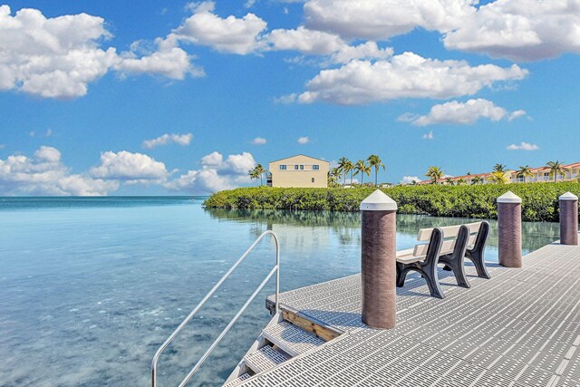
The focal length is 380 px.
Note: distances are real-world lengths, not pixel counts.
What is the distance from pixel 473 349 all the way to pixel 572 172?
88563 mm

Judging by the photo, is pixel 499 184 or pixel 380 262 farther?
pixel 499 184

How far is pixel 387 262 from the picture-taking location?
4.18 meters

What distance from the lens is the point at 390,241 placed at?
4160mm

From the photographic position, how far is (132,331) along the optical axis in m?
6.54

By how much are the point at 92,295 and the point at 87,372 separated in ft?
13.5

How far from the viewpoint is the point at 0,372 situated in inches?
204

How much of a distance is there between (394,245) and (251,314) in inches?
154

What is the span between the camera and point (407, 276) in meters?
6.86

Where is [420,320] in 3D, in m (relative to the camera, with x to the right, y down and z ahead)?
(1.58, 1.54, 4.61)

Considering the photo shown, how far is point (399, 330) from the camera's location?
427 cm

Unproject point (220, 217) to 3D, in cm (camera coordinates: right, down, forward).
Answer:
(-637, 225, 3478)

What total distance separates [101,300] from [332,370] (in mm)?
6916

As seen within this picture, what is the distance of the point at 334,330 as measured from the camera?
4.21m

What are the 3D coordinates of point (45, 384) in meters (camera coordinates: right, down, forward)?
(-3.13, 2.45, 4.85)

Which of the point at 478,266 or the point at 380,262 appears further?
the point at 478,266

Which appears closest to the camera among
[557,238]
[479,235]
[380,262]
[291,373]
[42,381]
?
[291,373]

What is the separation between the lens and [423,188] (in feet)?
119

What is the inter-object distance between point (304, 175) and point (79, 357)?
6400 centimetres

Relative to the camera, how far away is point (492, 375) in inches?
129

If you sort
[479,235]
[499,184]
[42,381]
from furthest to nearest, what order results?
[499,184] > [479,235] > [42,381]

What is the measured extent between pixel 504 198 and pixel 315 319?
499 cm

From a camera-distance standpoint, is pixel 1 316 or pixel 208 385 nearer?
pixel 208 385
